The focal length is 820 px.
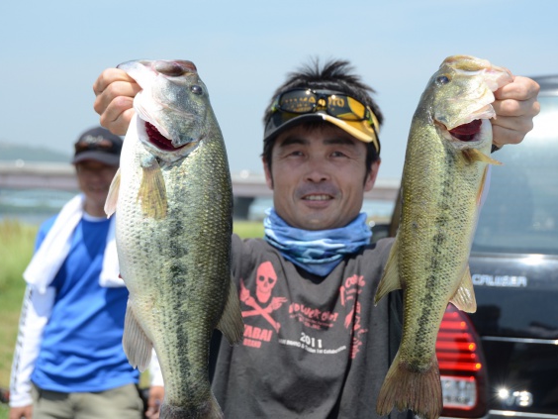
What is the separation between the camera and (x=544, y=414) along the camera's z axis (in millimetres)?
3622

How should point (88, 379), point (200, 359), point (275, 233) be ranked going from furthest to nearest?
point (88, 379) → point (275, 233) → point (200, 359)

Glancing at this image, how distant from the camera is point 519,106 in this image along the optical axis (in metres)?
2.91

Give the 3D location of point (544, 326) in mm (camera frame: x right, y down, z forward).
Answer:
(1177, 517, 3643)

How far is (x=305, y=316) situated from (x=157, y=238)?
809 mm

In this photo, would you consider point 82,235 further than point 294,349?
Yes

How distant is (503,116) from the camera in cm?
293

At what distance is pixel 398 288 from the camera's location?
9.55 feet

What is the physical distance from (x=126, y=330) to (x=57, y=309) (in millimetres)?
2590

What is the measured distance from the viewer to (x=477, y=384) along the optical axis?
3.68 m

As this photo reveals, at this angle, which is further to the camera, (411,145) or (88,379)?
(88,379)

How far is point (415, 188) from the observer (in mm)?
2851

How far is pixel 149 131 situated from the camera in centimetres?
278

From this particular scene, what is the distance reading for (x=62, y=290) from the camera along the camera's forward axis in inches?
206

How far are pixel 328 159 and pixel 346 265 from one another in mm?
477

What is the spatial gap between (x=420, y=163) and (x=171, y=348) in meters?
1.05

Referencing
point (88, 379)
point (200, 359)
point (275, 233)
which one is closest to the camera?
point (200, 359)

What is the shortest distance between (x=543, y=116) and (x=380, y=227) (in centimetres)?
269

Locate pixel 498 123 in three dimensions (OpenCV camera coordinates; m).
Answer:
(0.78, -0.31, 2.94)

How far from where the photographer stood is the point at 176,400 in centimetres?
270

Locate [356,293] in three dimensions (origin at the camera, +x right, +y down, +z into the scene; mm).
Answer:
(307, 332, 3255)

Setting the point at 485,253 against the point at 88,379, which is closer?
the point at 485,253

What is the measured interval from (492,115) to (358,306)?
0.93m
